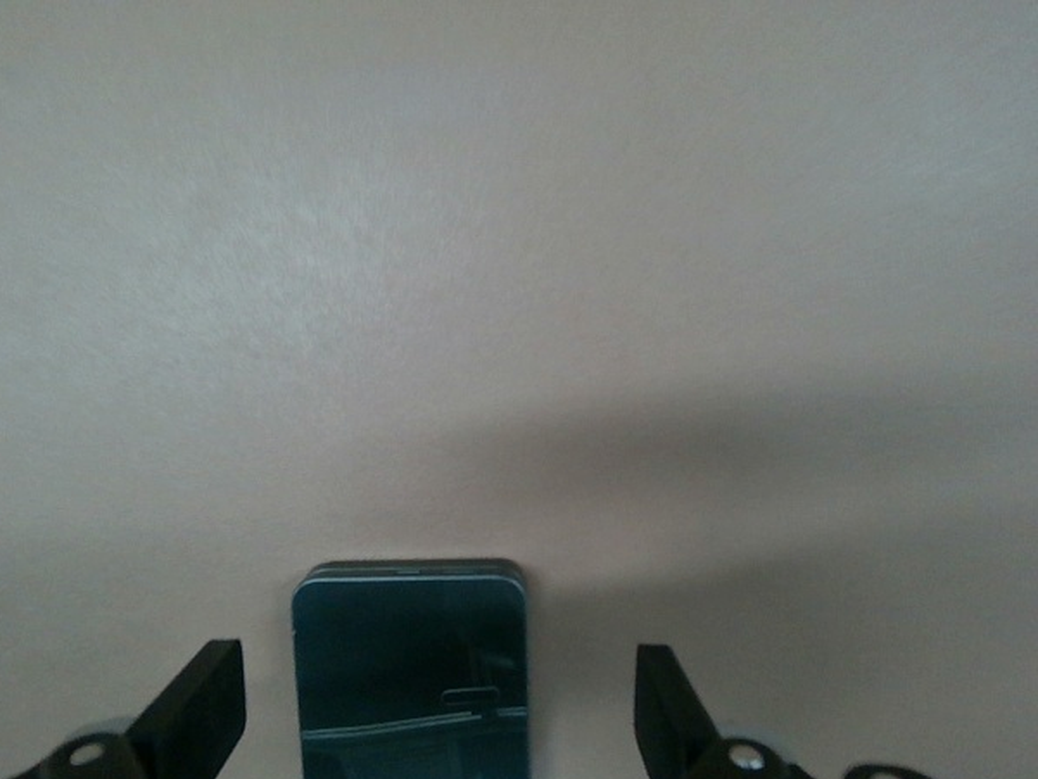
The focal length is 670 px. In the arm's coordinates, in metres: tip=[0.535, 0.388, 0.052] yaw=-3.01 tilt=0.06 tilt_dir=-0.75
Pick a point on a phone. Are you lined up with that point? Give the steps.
Phone: pixel (410, 648)
Where the gripper would land: (457, 605)
Offset right in the image ~ -0.015 m
Offset up in the image ~ -0.013 m
Image right, in the arm's axes = (cos(yaw), sin(yaw)) = (cos(-3.01), sin(-3.01)) = (-0.991, -0.131)
Image up, in the arm's axes = (-sin(yaw), cos(yaw)) = (0.131, -0.991)
Move = offset right * image right + offset up * image up = -0.015 * (-0.991, -0.131) + (-0.013) * (0.131, -0.991) = (0.013, 0.015) m
Target = tip + move = (0.535, 0.388) + (0.013, 0.015) = (0.548, 0.403) m
Length of the move = sqrt(0.013**2 + 0.015**2) = 0.01985 m
Lined up (within 0.02 m)? 0.01985 < 0.02, so yes
